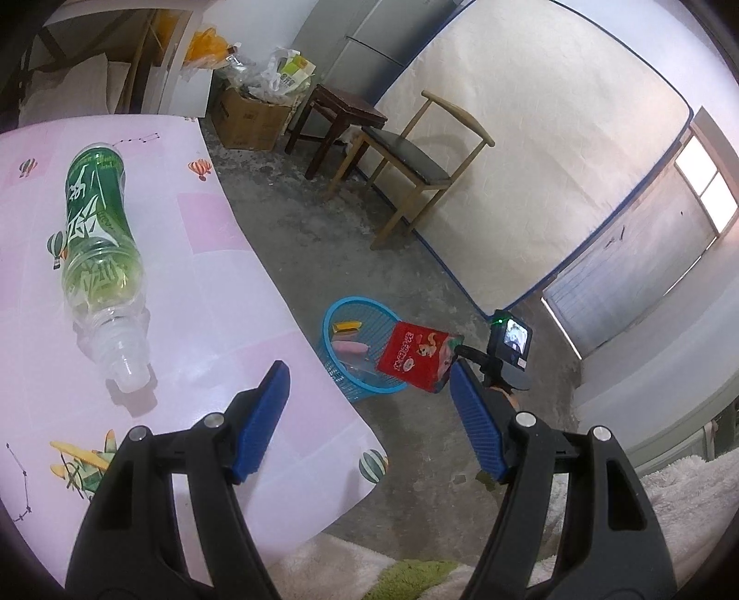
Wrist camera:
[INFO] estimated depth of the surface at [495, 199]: 4.1 ft
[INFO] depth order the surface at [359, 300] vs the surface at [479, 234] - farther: the surface at [479, 234]
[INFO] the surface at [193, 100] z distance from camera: 3.2 ft
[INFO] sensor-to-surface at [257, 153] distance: 4.1 ft
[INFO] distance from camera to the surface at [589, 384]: 5.0 ft
